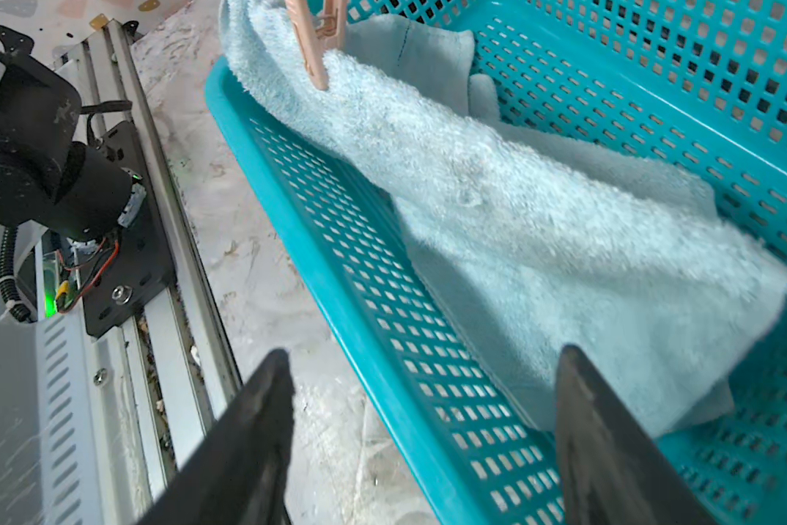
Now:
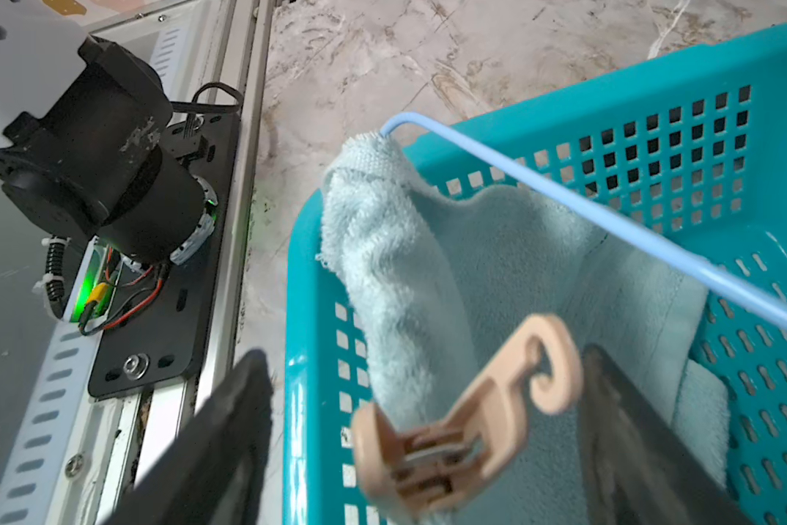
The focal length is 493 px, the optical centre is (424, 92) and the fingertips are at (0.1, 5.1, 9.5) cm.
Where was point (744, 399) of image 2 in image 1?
[509, 84]
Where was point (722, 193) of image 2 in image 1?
out of view
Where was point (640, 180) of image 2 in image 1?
out of view
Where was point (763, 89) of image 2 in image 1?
out of view
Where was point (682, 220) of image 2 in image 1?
[448, 15]
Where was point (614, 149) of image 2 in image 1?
out of view
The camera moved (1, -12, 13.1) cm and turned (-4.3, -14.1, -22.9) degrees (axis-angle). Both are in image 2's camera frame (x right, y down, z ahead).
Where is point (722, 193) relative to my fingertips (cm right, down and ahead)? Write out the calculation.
In image 1: out of view, so can't triangulate
Estimated depth ≈ 25.5 cm
Right of the camera ≈ 15.5 cm
Down from the camera ≈ 4.9 cm
From the fingertips = (right, down, depth) − fingertips = (15.5, 4.9, 25.5) − (0.1, 5.1, 9.5) = (15.4, -0.2, 16.0) cm
Between the fingers? no
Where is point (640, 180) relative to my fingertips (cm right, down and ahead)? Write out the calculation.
In image 1: out of view, so can't triangulate
Estimated depth ≈ 24.3 cm
Right of the camera ≈ 10.6 cm
Down from the camera ≈ 4.1 cm
From the fingertips = (right, down, depth) − fingertips = (10.6, 4.1, 24.3) − (0.1, 5.1, 9.5) = (10.5, -1.0, 14.8) cm
Between the fingers? no
